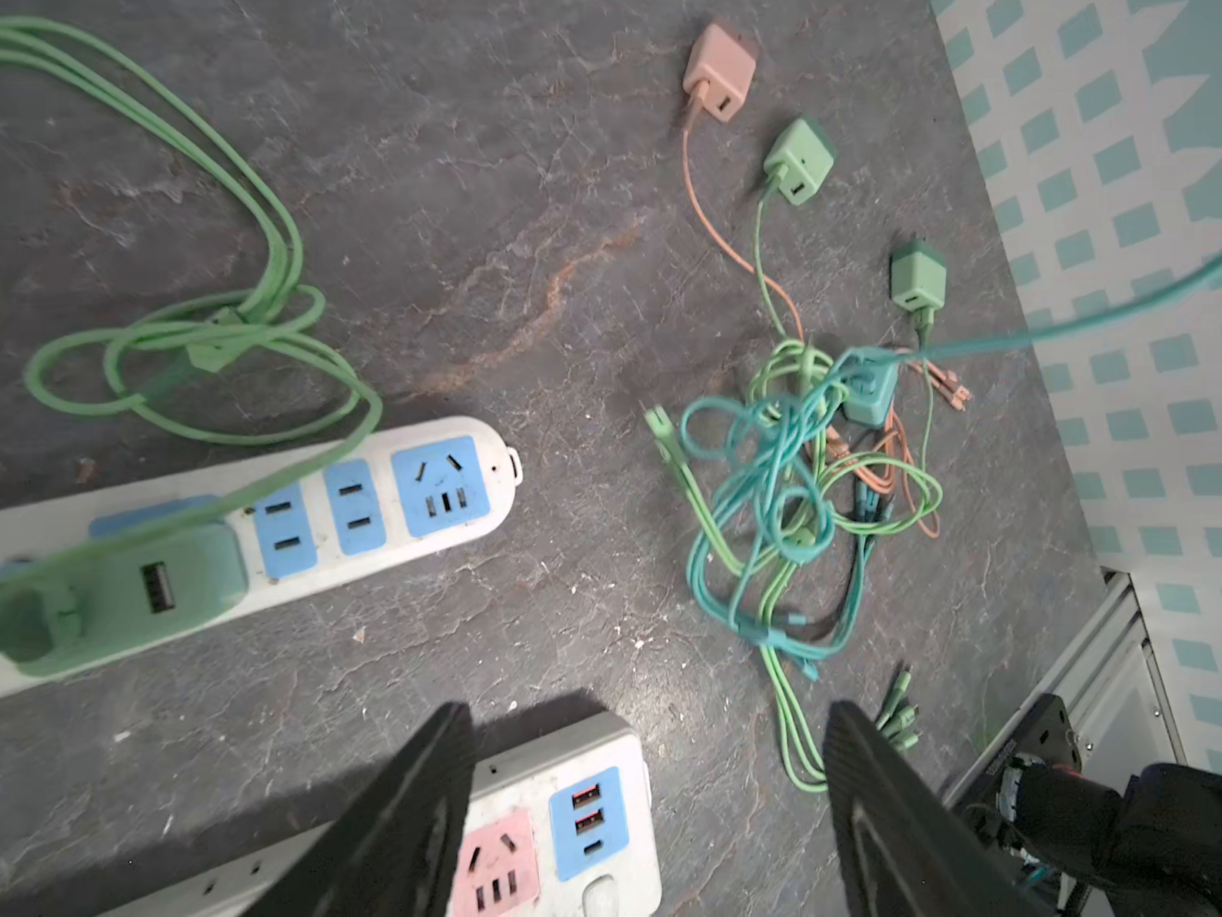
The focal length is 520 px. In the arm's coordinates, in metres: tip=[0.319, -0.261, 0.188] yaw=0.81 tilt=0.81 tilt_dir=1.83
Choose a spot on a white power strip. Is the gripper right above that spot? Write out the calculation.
White power strip: pixel (53, 530)
Spot straight below the gripper: (463, 626)
Gap right in the picture: about -0.131 m
Gap up in the picture: about 0.039 m
Picture right, in the arm's axes = (cos(yaw), sin(yaw)) = (cos(0.81), sin(0.81)) = (0.689, 0.724)
Picture up, in the arm's axes = (-sin(yaw), cos(yaw)) = (-0.724, 0.689)
Move = gap right * picture right + gap up * picture up = -0.131 * (0.689, 0.724) + 0.039 * (-0.724, 0.689) = (-0.118, -0.068) m
Goal = tip + move = (0.319, -0.261) + (-0.118, -0.068) = (0.201, -0.329) m
Length of the move = sqrt((-0.118)^2 + (-0.068)^2) = 0.136 m
Lined up (within 0.02 m)? 0.136 >= 0.02, so no
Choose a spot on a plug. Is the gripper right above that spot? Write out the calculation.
Plug: pixel (724, 53)
Spot straight below the gripper: (463, 626)
Gap right in the picture: about 0.139 m
Gap up in the picture: about 0.331 m
Picture right, in the arm's axes = (cos(yaw), sin(yaw)) = (cos(0.81), sin(0.81)) = (0.689, 0.724)
Picture up, in the arm's axes = (-sin(yaw), cos(yaw)) = (-0.724, 0.689)
Move = gap right * picture right + gap up * picture up = 0.139 * (0.689, 0.724) + 0.331 * (-0.724, 0.689) = (-0.144, 0.329) m
Goal = tip + move = (0.319, -0.261) + (-0.144, 0.329) = (0.175, 0.068) m
Length of the move = sqrt((-0.144)^2 + 0.329^2) = 0.359 m
Lined up (within 0.02 m)? 0.359 >= 0.02, so no
